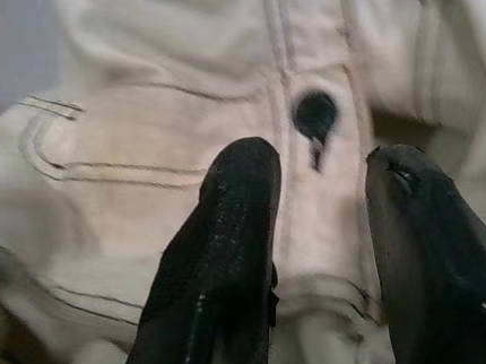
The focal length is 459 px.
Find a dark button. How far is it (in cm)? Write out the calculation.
Pixel: (314, 113)
Opposite edges: (292, 122), (331, 135)
Apparent size = sqrt((331 - 292)^2 + (135 - 122)^2) = 41 px
True size ≈ 1.3 cm
Depth = focal length * true size / apparent size = 459 * 1.3 / 41 = 14.6 cm
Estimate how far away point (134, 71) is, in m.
0.180
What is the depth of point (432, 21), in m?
0.116
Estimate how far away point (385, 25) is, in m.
0.134
